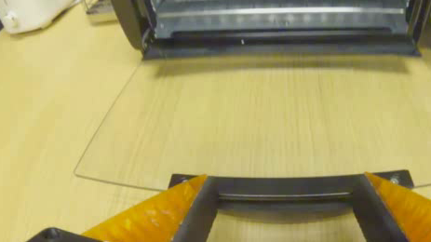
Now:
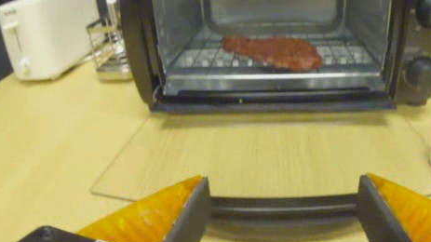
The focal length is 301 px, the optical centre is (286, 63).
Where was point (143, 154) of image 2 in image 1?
[136, 108]
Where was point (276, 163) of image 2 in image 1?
[284, 117]
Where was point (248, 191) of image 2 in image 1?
[252, 154]
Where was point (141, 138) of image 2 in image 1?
[134, 89]
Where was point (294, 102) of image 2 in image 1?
[304, 43]
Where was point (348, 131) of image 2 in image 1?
[365, 79]
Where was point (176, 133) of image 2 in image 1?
[171, 82]
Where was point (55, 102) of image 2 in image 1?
[45, 55]
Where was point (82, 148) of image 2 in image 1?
[72, 107]
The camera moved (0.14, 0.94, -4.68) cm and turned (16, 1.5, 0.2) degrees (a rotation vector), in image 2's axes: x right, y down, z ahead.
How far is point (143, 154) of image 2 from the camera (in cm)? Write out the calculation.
In image 1: (136, 108)
Lens distortion: too large to triangulate
Depth ≈ 27.1 cm
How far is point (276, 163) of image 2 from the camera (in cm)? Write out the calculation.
In image 1: (284, 117)
Lens distortion: too large to triangulate
Depth ≈ 26.7 cm
